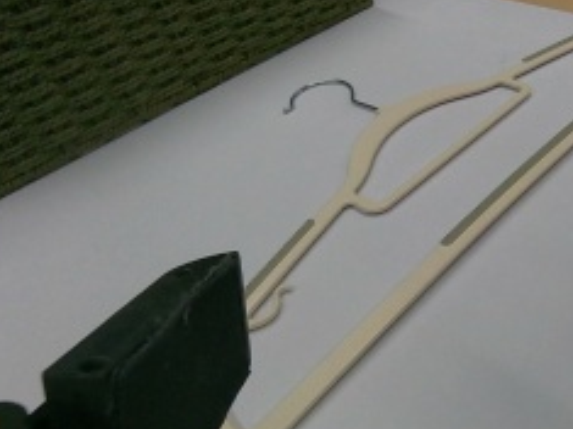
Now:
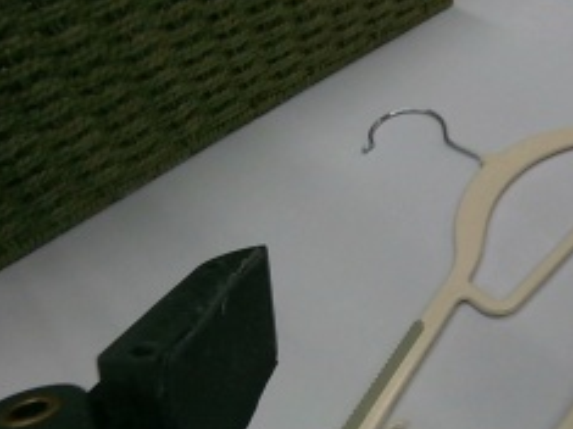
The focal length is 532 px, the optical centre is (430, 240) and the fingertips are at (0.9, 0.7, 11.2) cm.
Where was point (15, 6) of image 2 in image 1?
out of view
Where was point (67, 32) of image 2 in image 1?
[31, 11]
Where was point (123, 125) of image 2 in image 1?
[81, 92]
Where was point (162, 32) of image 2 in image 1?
[113, 16]
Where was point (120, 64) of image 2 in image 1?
[77, 40]
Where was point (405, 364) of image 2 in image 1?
[296, 247]
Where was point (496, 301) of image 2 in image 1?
[374, 204]
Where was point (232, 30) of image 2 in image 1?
[174, 17]
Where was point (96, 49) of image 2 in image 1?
[56, 27]
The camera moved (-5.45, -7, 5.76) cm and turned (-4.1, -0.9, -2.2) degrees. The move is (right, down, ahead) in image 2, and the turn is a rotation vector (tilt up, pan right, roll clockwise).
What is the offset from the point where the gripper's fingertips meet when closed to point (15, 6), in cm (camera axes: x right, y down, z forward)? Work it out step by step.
Same point in image 1: out of view, so can't triangulate
Depth by eye ≈ 23.3 cm
Right of the camera ≈ -18.4 cm
Down from the camera ≈ -10.4 cm
Offset = (right, down, depth) − fingertips = (-18.4, -10.4, 23.3) − (0.9, 0.7, 11.2) = (-19.3, -11.1, 12.1) cm
Between the fingers? no
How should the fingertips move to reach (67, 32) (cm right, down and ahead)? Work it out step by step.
Same point in image 1: (31, 11)
Lens distortion: small
Corrected for the turn = (31, 11) rotated by (4.1, 0.9, 2.2) degrees = (40, -48)
Parallax in y = -48 − 32 = -80 px
Pixels from centre = -48 − 240 = -288 px
Depth = (focal length × move down − pixels from centre × move ahead) ÷ parallax = (532 × (-7) − (-288) × 5.76) ÷ (-80) = (-3724 − (-1658.88)) ÷ (-80) = -2065.12 ÷ (-80) = 25.8 cm
Right of the camera ≈ -17.8 cm
Down from the camera ≈ -10.2 cm
Offset = (right, down, depth) − fingertips = (-17.8, -10.2, 25.8) − (0.9, 0.7, 11.2) = (-18.7, -10.9, 14.6) cm
Between the fingers? no
